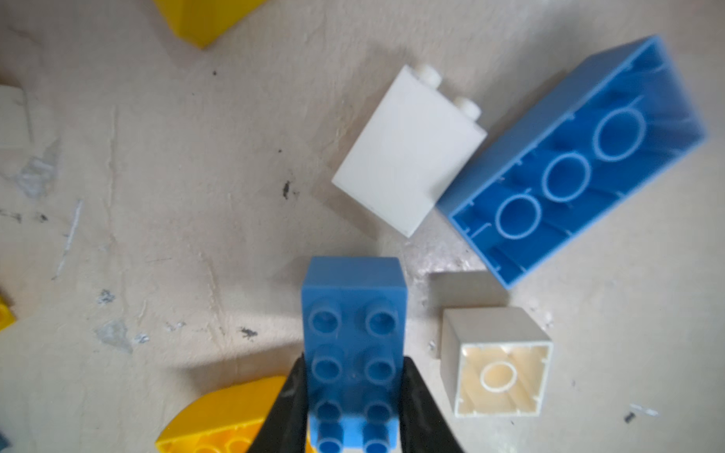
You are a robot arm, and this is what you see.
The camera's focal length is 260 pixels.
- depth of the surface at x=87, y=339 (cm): 11.8
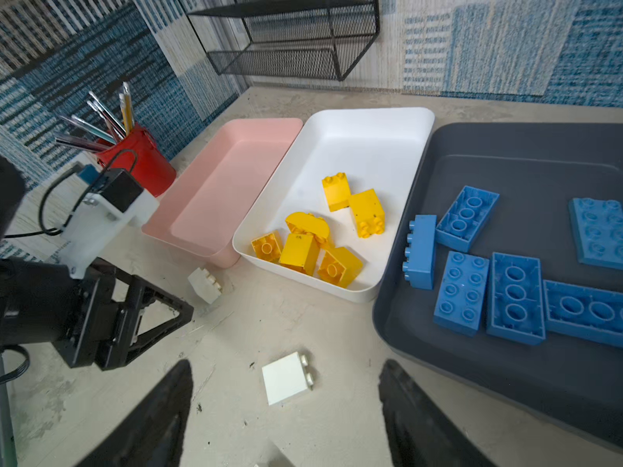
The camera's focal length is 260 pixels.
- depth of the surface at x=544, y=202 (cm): 29.4
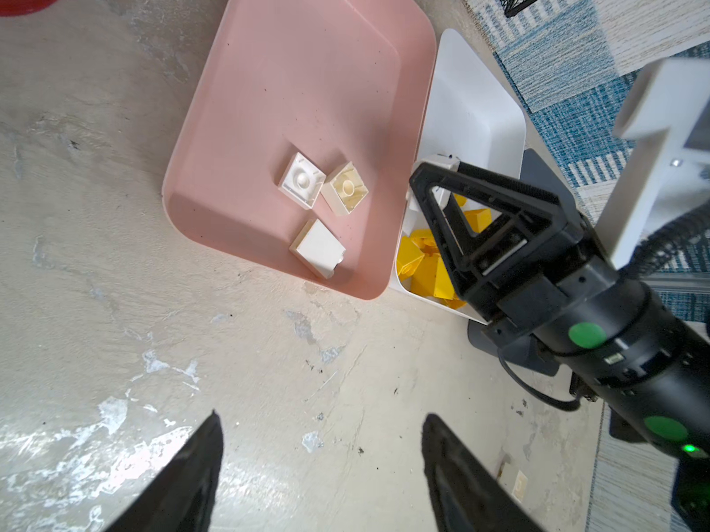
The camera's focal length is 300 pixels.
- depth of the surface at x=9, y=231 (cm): 14.3
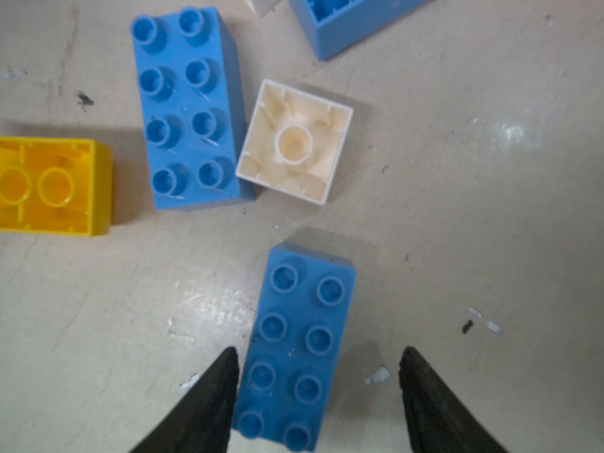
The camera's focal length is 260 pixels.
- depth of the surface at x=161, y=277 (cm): 11.6
